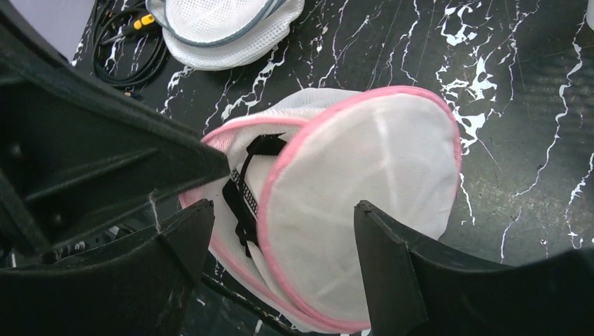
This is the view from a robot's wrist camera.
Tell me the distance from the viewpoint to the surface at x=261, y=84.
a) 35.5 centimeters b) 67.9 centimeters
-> a
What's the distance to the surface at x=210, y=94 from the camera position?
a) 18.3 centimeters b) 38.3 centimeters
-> b
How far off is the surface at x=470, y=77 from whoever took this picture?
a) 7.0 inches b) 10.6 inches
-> b
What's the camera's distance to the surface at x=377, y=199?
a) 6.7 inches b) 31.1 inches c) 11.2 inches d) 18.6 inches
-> a
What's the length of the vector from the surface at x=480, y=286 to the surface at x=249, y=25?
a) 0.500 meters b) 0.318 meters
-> b
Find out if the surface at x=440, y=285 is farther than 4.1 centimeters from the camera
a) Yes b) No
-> a
